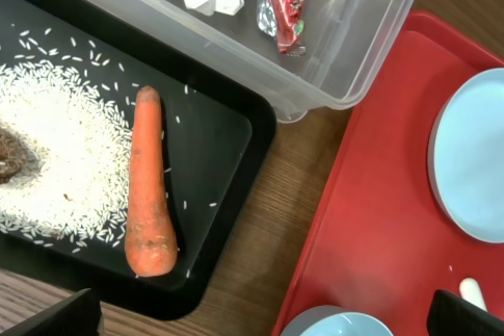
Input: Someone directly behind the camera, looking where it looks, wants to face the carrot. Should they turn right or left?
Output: left
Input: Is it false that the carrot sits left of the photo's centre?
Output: no
